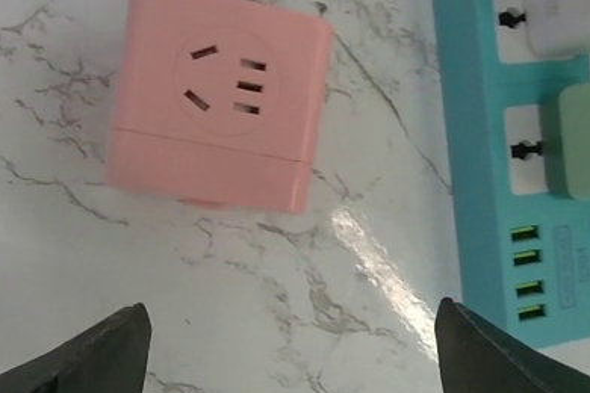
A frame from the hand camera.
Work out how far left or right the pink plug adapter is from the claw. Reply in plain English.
It's 1.9 cm left.

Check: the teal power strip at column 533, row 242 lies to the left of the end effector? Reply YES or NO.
NO.

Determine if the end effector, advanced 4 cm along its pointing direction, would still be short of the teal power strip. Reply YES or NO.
YES.

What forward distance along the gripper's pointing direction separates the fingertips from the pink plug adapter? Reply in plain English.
About 6.3 cm, forward only.

